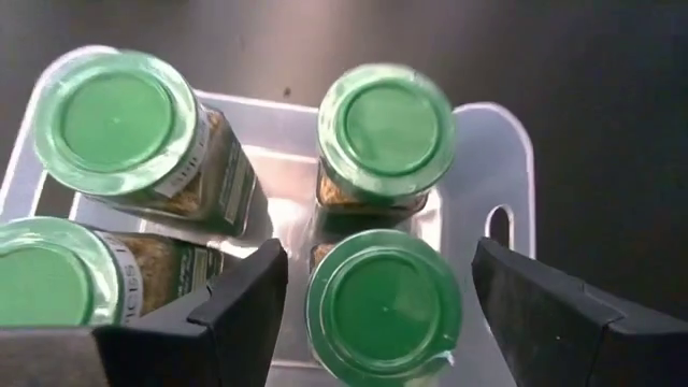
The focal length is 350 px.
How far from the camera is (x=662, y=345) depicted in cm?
4.9

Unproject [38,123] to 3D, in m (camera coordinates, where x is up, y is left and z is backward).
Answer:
(0.020, 0.083, -0.092)

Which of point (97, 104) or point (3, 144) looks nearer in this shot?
point (97, 104)

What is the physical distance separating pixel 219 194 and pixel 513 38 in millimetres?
232

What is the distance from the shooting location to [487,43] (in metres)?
0.245

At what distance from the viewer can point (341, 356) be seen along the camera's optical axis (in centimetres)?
9.1

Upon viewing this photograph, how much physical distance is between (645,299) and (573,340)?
222 mm

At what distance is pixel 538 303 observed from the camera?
0.075m

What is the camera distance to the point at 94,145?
9.6cm

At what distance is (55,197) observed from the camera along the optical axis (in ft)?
0.630

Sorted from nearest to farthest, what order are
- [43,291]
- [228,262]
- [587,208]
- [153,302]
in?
[43,291], [153,302], [228,262], [587,208]

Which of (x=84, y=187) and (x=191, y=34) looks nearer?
(x=84, y=187)

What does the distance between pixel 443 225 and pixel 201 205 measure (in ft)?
0.474

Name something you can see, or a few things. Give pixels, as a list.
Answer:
- clear tray (506,140)

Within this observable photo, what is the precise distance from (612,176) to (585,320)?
0.743 feet

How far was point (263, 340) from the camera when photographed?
0.272 ft

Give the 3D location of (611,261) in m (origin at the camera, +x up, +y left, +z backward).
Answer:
(-0.041, -0.172, -0.225)

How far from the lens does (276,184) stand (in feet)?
0.683
